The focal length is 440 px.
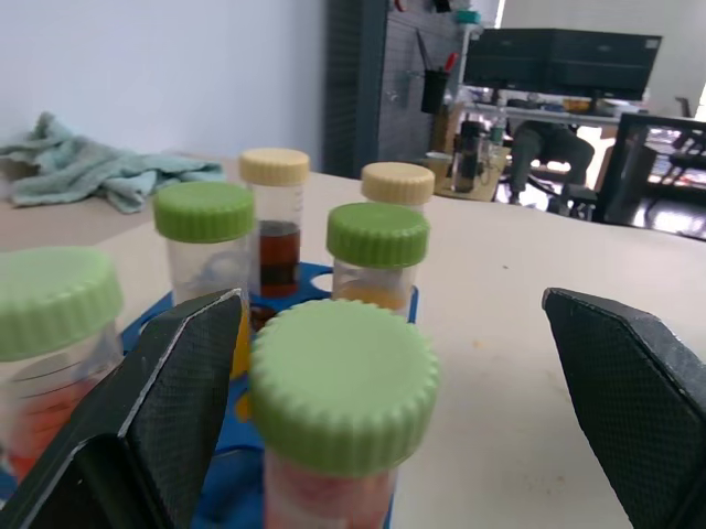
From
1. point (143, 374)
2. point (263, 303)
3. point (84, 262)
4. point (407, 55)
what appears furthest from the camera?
point (407, 55)

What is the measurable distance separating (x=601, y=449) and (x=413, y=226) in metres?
0.085

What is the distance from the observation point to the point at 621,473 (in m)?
0.071

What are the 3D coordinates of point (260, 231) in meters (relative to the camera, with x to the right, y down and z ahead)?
(-0.048, -0.019, 0.226)

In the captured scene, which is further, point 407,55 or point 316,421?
point 407,55

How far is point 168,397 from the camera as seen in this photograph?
0.065 metres

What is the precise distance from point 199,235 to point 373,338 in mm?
87

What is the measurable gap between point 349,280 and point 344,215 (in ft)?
0.075

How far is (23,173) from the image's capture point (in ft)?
1.635

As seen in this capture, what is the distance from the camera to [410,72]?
3.797ft

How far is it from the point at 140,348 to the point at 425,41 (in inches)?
53.18

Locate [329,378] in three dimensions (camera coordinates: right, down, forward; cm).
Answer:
(-0.4, 1.8, 7.1)

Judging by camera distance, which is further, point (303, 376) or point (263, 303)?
point (263, 303)

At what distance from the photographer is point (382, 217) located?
0.496ft

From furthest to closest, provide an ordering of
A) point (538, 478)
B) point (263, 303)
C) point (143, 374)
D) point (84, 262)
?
point (263, 303), point (538, 478), point (84, 262), point (143, 374)

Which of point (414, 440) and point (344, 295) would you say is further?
point (344, 295)

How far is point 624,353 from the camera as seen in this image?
7.1 cm

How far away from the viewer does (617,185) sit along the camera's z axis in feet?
4.189

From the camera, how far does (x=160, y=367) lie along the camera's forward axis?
0.065 m

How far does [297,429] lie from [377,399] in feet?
0.043

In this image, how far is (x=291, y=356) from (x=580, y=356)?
56mm

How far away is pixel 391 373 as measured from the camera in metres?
0.074

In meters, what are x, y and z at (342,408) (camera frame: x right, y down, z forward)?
(-0.002, 0.022, 0.066)
